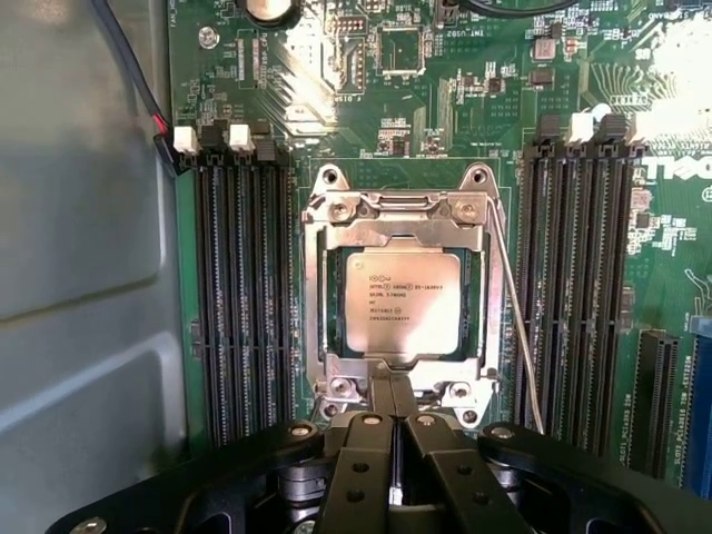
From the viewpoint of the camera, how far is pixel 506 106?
0.16 metres

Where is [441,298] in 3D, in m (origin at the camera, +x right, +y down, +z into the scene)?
(0.032, 0.010, 0.162)

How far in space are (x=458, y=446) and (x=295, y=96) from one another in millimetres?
134

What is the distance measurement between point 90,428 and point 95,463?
0.040ft

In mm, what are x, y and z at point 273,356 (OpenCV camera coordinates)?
(-33, 34, 178)

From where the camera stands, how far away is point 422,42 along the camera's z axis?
6.25 inches

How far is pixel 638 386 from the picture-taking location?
16.8 centimetres

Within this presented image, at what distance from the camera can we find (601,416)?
0.550 ft

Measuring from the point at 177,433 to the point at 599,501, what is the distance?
0.16 metres

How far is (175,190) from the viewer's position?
0.17 m

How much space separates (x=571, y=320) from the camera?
0.16 meters

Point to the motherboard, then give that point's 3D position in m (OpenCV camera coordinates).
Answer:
(444, 100), at (0.033, -0.063, 0.161)

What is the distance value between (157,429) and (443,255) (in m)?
0.13

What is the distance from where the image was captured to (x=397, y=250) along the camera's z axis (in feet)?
0.53

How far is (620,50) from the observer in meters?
0.15

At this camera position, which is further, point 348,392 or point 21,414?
point 348,392

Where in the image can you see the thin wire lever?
(516, 304)

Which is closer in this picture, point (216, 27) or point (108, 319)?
point (108, 319)

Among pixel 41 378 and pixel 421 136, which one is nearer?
pixel 41 378

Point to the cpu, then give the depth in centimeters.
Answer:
(401, 300), 16.3 centimeters
